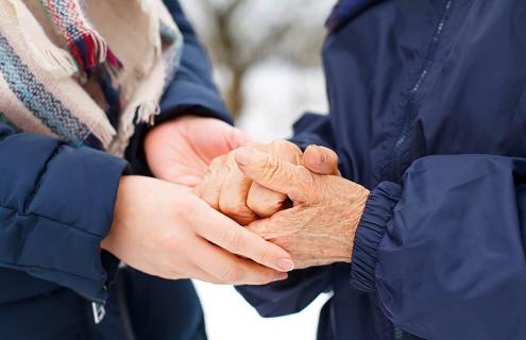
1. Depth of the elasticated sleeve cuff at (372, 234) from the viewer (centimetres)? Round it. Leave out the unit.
77
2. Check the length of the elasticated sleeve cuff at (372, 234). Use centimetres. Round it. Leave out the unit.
10
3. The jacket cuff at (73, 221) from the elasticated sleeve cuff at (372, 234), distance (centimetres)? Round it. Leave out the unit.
26
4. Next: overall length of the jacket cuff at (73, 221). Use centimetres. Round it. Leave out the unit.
13
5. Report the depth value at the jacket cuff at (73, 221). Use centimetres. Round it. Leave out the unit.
78
